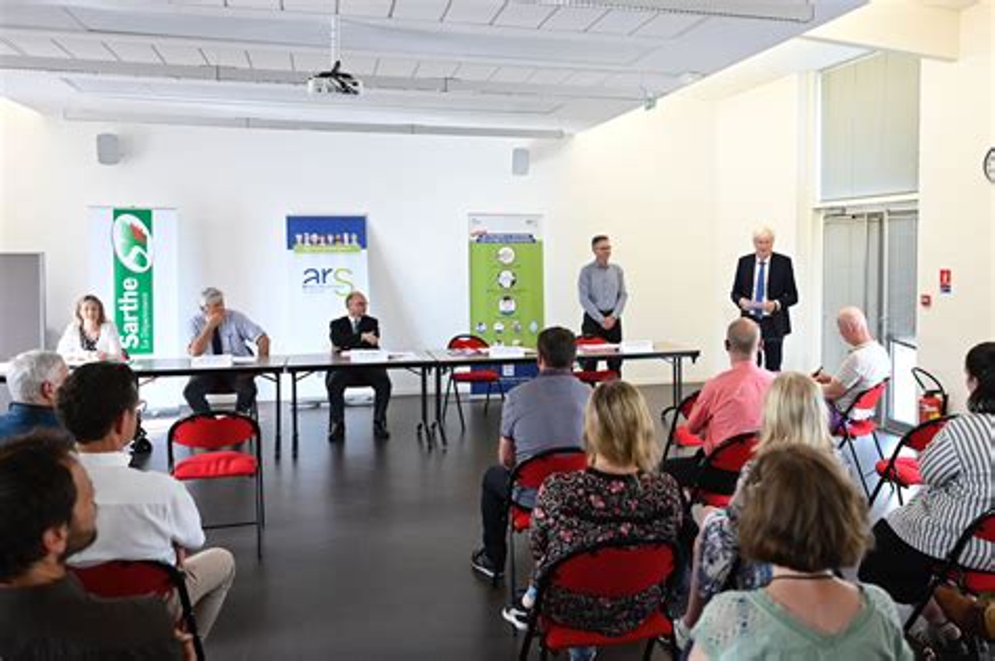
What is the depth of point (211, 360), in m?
6.285
